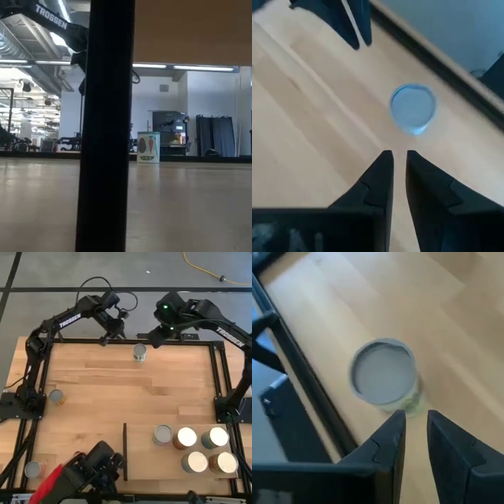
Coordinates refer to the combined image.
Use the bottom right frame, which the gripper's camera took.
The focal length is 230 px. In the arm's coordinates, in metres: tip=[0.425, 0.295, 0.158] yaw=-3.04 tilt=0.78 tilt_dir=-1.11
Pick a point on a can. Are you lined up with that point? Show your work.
Can: at (384, 377)
Going straight down, the gripper lands at: (452, 447)
Gap right in the image ≈ -0.048 m
Gap up in the image ≈ 0.057 m
Image right, in the arm's axes = (cos(yaw), sin(yaw)) = (cos(-3.04), sin(-3.04)) = (-0.995, -0.101)
Image up, in the arm's axes = (-sin(yaw), cos(yaw)) = (0.101, -0.995)
Move = gap right × image right + gap up × image up = -0.048 × (-0.995, -0.101) + 0.057 × (0.101, -0.995) = (0.054, -0.052) m
Target = tip + move = (0.425, 0.295) + (0.054, -0.052) = (0.479, 0.243) m
Length of the move = √(0.054² + (-0.052)²) = 0.075 m
Lined up (within 0.02 m)? 0.075 ≥ 0.02, so no
